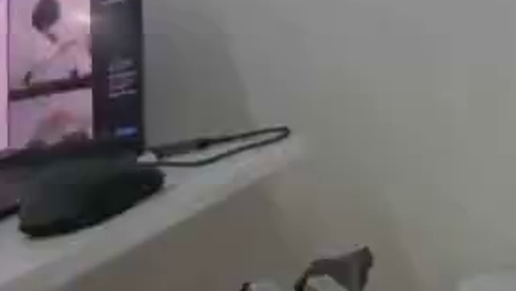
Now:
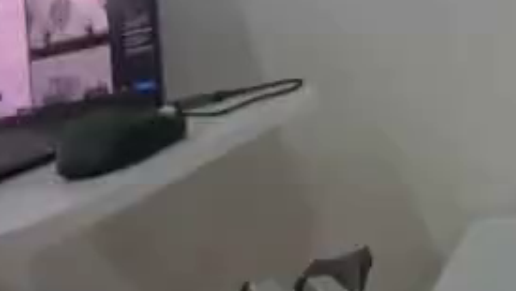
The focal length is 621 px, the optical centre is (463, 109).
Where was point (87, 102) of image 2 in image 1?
[64, 147]
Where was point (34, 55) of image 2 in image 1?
[14, 96]
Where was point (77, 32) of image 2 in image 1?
[60, 74]
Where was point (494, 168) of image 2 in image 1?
[486, 221]
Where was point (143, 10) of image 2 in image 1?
[128, 53]
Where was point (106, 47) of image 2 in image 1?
[88, 90]
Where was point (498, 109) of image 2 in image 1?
[491, 161]
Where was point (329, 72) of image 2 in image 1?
[319, 119]
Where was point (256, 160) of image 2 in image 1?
[240, 208]
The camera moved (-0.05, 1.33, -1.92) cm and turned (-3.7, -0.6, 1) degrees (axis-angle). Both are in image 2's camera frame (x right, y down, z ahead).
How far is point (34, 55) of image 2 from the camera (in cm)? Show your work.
Same point in image 1: (14, 96)
Lens distortion: small
Corrected for the turn = (14, 96) rotated by (3.7, 0.6, -1) degrees = (22, 64)
Shift in x = 22 - 34 = -12 px
Pixels from centre = 22 - 463 = -441 px
Depth = (focal length * move right - pixels from centre * move ahead) / shift = (621 * (-0.05) - (-441) * (-1.92)) / (-12) = (-31.05 - 846.72) / (-12) = -877.77 / (-12) = 73.1 cm
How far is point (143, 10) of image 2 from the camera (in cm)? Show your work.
Same point in image 1: (128, 53)
Lens distortion: small
Corrected for the turn = (128, 53) rotated by (3.7, 0.6, -1) degrees = (133, 19)
Shift in x = 133 - 143 = -10 px
Pixels from centre = 133 - 463 = -330 px
Depth = (focal length * move right - pixels from centre * move ahead) / shift = (621 * (-0.05) - (-330) * (-1.92)) / (-10) = (-31.05 - 633.6) / (-10) = -664.65 / (-10) = 66.5 cm
